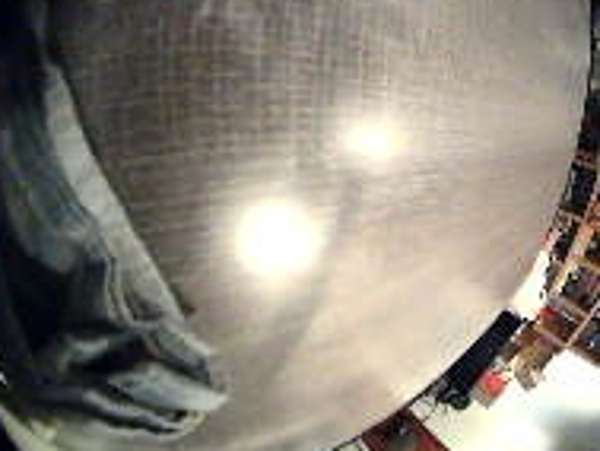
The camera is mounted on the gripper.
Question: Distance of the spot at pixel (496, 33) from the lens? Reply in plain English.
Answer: About 2.4 inches.

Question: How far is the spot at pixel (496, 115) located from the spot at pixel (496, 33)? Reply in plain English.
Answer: I get 1.7 inches.

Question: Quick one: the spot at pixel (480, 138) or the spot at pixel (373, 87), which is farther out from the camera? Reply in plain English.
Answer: The spot at pixel (480, 138) is the farther one.

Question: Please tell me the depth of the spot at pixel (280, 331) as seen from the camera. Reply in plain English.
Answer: Looks like 3.7 inches.

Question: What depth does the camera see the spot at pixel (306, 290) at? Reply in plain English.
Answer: The spot at pixel (306, 290) sits about 3.5 inches away.

